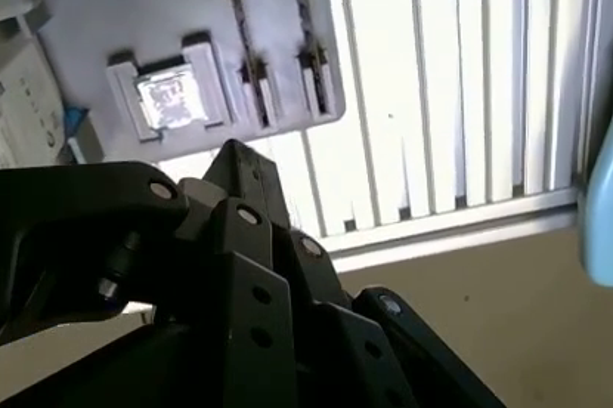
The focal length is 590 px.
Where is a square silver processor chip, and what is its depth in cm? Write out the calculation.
Pixel: (172, 102)
Edges: (163, 71), (179, 127)
Span in pixels = √((179 − 163)² + (127 − 71)²) = 58 px
Real span ≈ 3.6 cm
Distance from the camera = focal length × real span ÷ span in pixels = 590 × 3.6 ÷ 58 = 36.6 cm
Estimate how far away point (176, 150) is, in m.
0.386
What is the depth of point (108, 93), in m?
0.365
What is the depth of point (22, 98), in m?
0.310
